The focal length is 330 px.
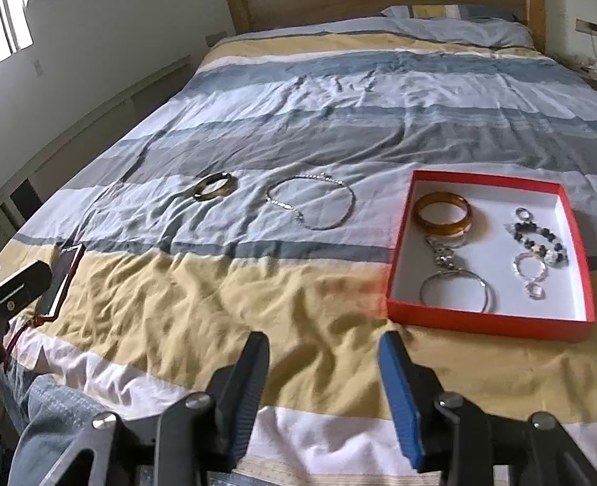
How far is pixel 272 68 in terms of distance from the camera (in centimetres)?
117.0

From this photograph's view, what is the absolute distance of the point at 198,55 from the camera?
1937 millimetres

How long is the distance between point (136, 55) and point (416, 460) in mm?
2127

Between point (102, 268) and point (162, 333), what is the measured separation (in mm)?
207

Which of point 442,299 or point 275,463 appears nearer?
point 275,463

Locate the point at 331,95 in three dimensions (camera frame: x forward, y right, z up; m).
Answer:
(0.774, 0.080, 0.383)

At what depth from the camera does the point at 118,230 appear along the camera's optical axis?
20.05 inches

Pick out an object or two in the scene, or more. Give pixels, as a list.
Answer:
- silver bracelet (456, 293)
- amber bangle (442, 213)
- red box (403, 243)

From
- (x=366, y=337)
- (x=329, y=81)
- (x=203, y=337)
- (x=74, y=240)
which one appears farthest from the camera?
(x=329, y=81)

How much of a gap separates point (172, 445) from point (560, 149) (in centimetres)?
63.4

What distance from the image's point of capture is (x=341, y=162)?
50.3 centimetres

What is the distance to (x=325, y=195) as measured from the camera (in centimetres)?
44.7

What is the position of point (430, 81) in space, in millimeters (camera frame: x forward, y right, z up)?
(753, 350, 446)

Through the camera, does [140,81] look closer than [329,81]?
No

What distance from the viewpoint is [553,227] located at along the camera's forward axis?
0.305 m

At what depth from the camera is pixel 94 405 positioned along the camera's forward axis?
10.41 inches

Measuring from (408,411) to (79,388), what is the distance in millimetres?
404

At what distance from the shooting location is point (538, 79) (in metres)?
0.709
